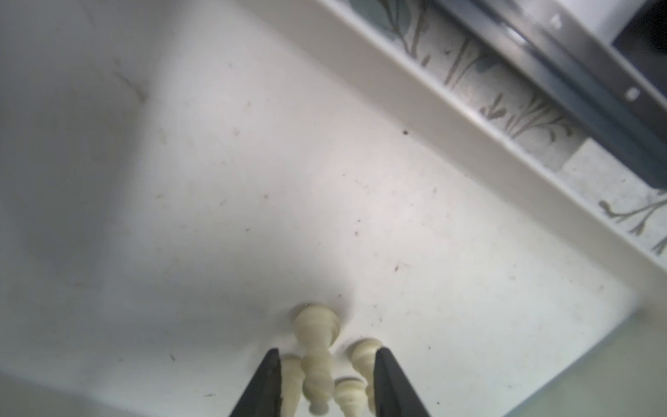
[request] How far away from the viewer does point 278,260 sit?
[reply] 10.3 centimeters.
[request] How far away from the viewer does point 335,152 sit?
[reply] 8.8 centimeters.
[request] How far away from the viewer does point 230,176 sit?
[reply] 8.9 centimeters.
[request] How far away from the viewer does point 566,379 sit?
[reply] 14.3 centimeters.
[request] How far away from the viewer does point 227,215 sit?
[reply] 9.4 centimeters.
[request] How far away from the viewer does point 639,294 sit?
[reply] 12.3 centimeters.
